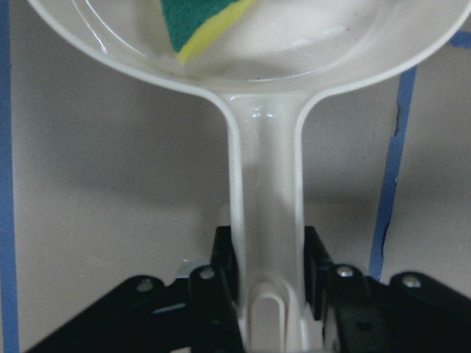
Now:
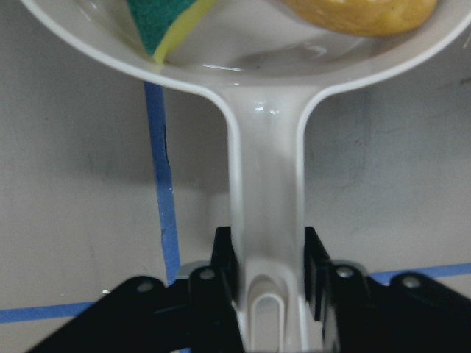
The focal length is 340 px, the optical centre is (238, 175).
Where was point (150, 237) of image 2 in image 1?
hidden
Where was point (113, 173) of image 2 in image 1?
hidden
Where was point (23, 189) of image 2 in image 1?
hidden
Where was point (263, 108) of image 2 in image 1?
moved
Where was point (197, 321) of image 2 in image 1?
on the gripper
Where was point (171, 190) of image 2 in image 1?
hidden
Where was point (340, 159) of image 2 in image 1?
out of view
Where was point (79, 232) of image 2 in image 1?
hidden
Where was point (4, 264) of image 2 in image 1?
hidden
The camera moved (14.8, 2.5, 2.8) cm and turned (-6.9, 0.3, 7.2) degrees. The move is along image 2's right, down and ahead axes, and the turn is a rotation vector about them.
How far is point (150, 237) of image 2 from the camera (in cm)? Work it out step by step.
In image 1: hidden, so can't triangulate
Depth by eye ~ 21.9 cm
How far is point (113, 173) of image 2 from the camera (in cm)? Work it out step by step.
In image 1: hidden, so can't triangulate
Depth by eye ~ 20.8 cm
